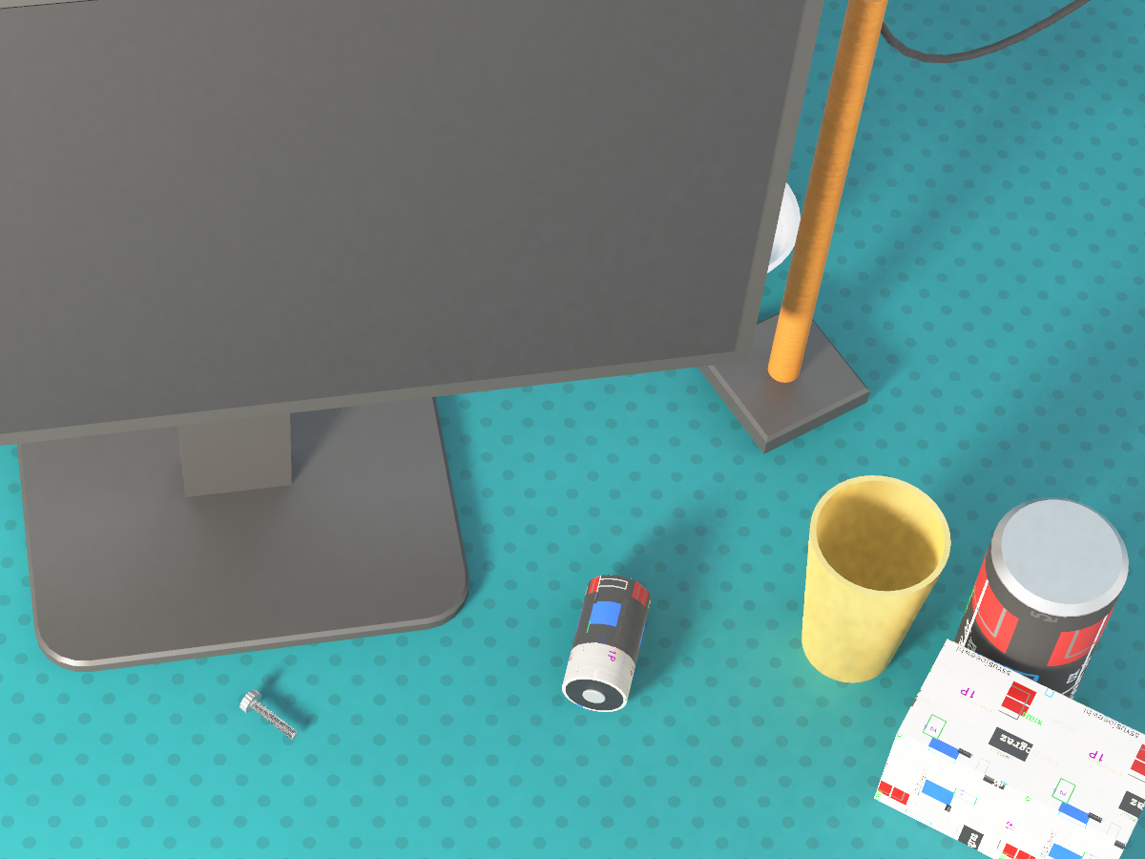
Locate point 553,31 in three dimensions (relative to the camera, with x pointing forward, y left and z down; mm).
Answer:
(1208, 8, -168)

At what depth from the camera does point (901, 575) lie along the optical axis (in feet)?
4.722

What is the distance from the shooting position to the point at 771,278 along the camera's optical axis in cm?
159.3

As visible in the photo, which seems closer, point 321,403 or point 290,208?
point 290,208

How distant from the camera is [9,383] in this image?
1347mm

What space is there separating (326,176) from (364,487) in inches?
10.49

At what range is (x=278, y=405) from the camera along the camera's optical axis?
1.405 meters

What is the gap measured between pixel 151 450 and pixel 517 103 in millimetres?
350

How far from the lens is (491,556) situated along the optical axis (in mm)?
1481

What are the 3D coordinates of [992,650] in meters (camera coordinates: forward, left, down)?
(1.396, -0.205, 0.108)

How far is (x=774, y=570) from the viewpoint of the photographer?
1.488m

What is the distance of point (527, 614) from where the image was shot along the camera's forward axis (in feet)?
4.802

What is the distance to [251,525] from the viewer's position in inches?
57.86

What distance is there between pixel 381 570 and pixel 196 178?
0.944 feet

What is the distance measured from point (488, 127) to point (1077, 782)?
418mm

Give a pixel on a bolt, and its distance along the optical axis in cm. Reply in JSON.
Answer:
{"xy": [268, 715], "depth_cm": 141.3}

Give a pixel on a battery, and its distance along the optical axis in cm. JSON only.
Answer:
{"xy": [606, 643], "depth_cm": 141.9}

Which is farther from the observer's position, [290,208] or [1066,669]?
[1066,669]

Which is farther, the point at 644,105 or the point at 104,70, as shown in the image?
the point at 644,105
